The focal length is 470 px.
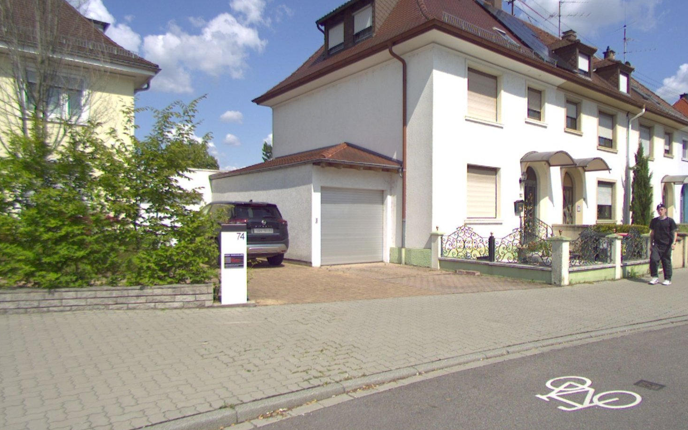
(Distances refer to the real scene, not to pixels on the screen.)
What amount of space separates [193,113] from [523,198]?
11.7 m

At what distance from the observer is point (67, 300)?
21.2 ft

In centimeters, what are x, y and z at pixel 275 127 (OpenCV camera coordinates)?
(-288, -358, 2020)

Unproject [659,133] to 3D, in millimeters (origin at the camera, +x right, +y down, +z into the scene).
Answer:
(15448, -3817, 21991)

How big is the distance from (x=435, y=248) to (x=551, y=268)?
3.39 m

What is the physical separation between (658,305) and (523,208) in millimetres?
7437

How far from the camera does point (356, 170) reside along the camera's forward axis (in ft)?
43.8

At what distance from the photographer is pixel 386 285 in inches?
373

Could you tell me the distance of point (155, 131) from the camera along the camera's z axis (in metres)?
7.16

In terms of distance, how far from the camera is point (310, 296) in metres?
7.94

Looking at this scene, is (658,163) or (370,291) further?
(658,163)

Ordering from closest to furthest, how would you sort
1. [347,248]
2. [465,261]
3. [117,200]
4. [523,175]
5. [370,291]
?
[117,200] < [370,291] < [465,261] < [347,248] < [523,175]

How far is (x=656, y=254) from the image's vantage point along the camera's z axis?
10111 mm

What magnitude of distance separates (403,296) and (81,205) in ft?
16.6

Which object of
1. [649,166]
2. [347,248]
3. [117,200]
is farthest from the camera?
[649,166]

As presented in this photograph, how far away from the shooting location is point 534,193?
16038 mm

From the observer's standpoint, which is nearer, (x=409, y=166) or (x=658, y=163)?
(x=409, y=166)

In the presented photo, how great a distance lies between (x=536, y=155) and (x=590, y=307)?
8.42 metres

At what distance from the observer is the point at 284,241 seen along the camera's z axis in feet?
40.3

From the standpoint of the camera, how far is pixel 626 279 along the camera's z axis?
1037 cm

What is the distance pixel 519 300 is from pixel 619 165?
14872mm

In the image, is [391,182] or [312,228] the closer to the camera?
[312,228]

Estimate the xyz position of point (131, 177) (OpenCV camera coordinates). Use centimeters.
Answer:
(-317, -53, 721)
